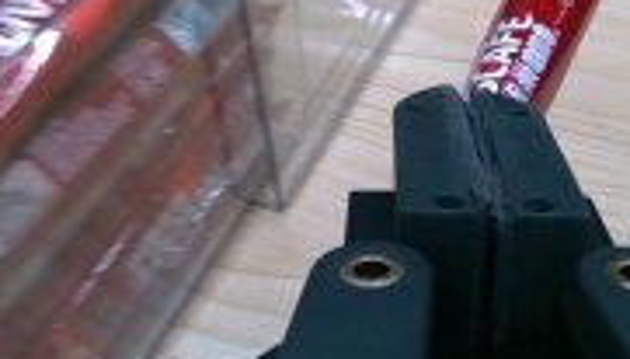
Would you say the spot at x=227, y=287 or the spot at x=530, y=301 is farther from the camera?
The spot at x=227, y=287
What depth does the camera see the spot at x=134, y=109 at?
Roughly 16.5 cm
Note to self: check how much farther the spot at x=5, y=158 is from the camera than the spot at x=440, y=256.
Roughly 5.9 cm
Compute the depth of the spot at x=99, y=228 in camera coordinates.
Roughly 16.6 cm
